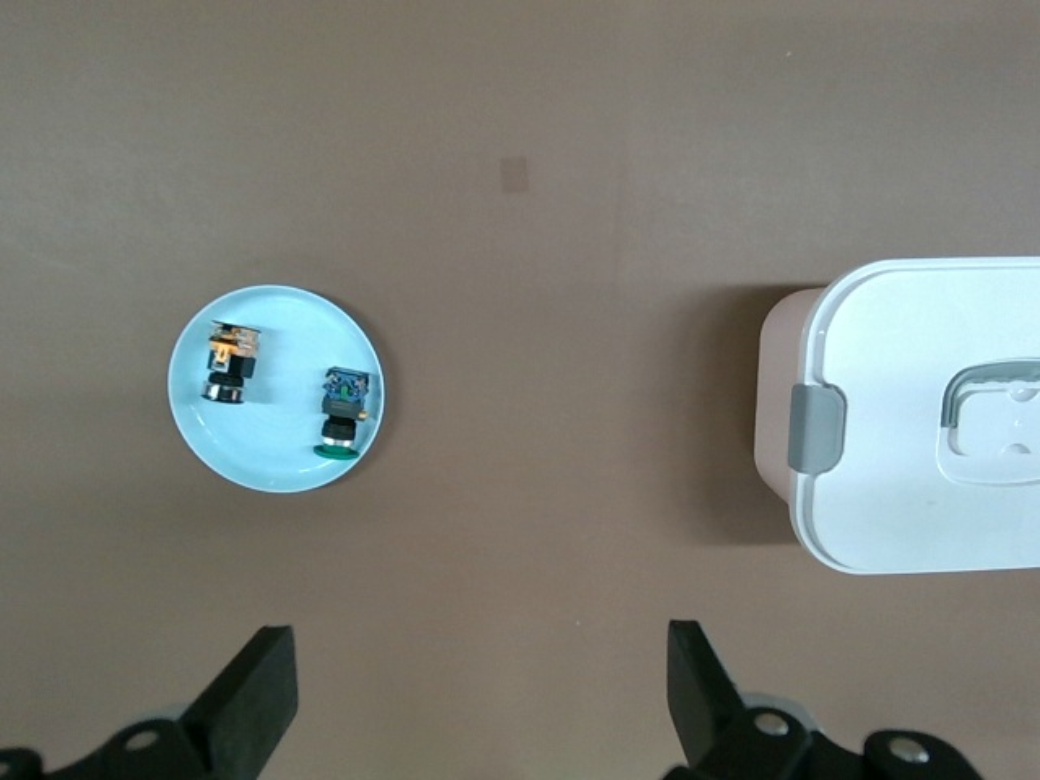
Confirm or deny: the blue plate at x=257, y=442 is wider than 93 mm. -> yes
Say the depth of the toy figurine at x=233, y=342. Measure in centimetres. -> 52 cm
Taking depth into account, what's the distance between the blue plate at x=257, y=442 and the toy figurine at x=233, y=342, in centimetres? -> 10 cm
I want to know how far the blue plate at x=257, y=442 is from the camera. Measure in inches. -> 23 in
